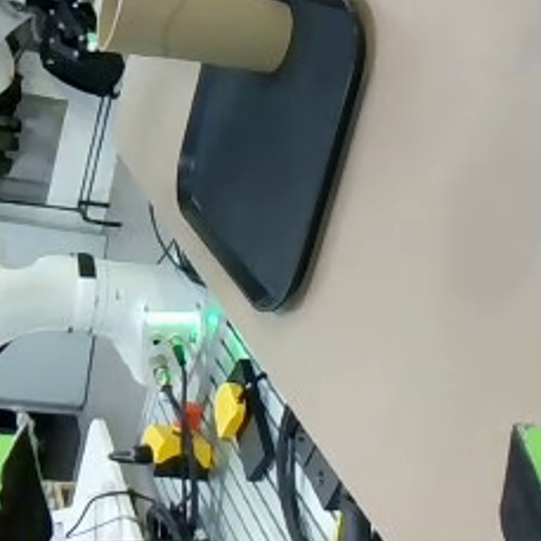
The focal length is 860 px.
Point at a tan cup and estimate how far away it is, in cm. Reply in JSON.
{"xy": [161, 10], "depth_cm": 68.5}
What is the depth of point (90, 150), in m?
4.766
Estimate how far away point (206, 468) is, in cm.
114.4
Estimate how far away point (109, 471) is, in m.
1.377
